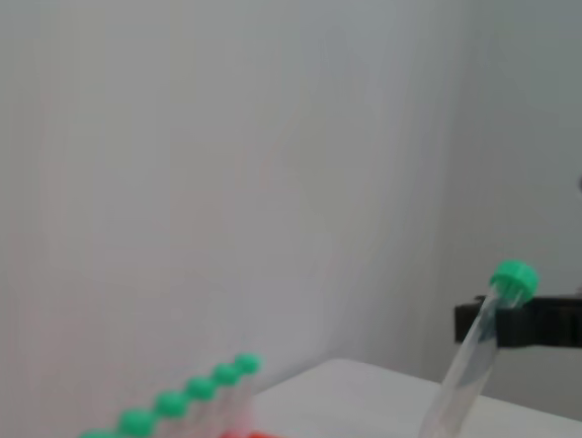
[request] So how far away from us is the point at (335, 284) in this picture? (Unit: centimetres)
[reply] Looks like 86.1 cm.
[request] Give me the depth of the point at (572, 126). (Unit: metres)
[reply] Estimated at 1.091 m.
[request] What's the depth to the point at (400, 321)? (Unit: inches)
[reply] That's 43.7 in.
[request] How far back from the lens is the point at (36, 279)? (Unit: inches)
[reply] The camera is 17.0 in from the point at (36, 279).
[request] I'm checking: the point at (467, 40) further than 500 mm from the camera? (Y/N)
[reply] Y
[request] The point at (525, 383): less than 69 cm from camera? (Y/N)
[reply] N
